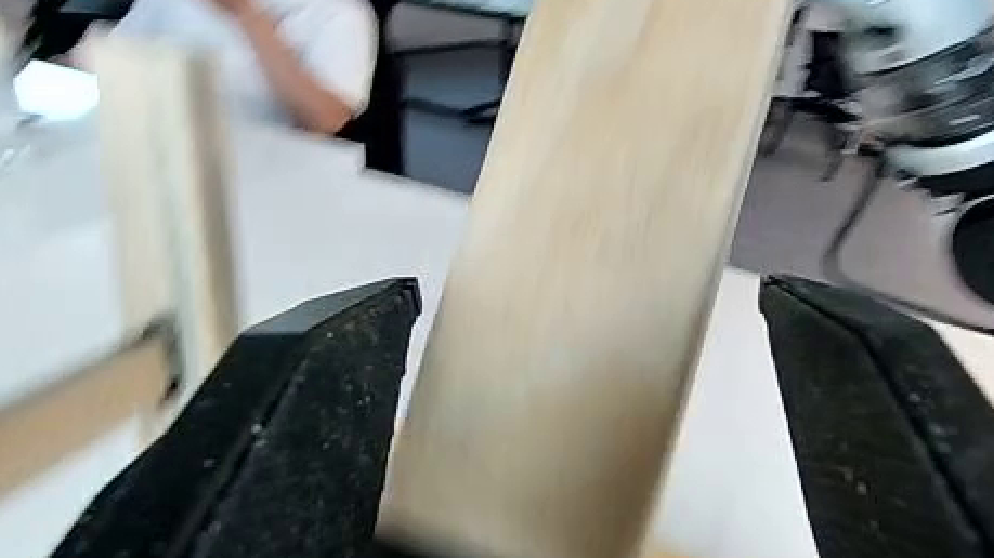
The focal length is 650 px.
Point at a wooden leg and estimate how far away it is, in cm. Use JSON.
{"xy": [581, 286], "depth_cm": 10.2}
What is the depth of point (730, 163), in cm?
10.4
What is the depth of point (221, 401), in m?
0.063
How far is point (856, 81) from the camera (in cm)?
29.8
